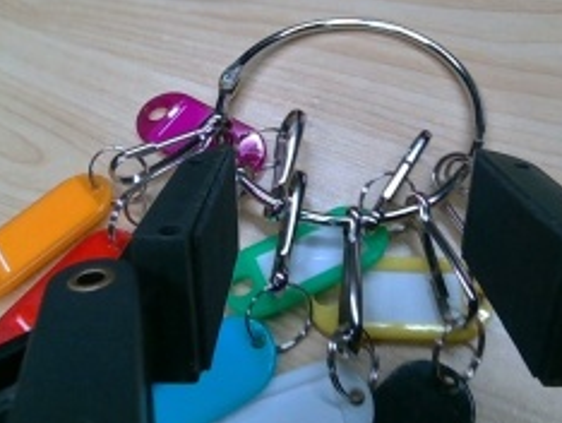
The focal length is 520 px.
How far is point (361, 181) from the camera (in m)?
0.16
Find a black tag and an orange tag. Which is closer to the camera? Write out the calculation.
Black tag: at (423, 404), depth ≈ 11.9 cm
Orange tag: at (63, 215), depth ≈ 14.9 cm
Depths: 11.9 < 14.9
Answer: black tag
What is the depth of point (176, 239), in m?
0.07
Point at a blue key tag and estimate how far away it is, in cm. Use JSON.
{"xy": [190, 404], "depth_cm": 11.8}
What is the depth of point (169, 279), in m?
0.07
